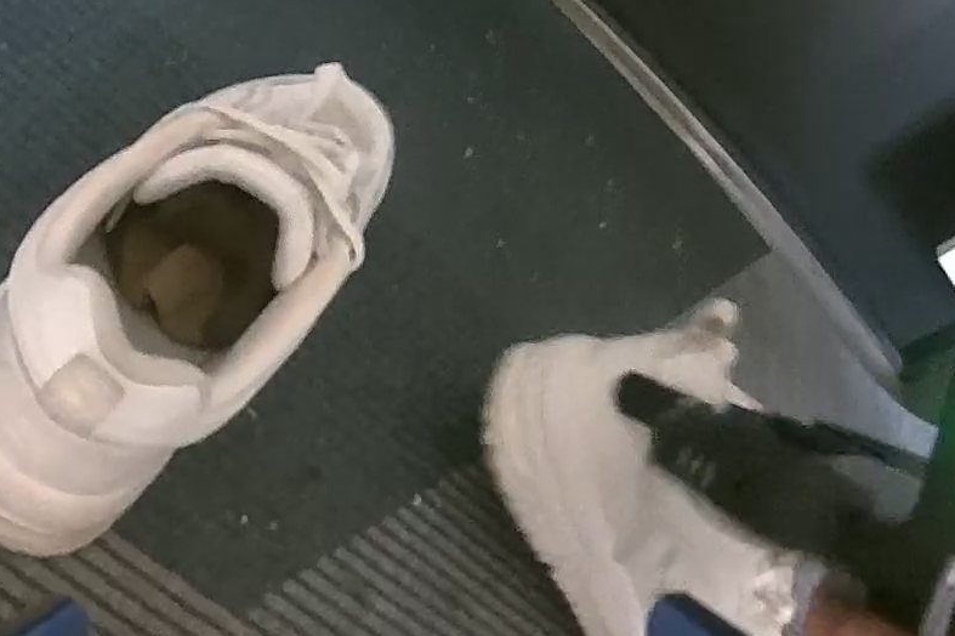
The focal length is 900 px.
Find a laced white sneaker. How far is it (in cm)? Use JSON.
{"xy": [63, 397], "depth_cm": 24.2}
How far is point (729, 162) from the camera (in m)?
0.903
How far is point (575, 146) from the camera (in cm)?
69.4
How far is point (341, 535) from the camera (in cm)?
41.0
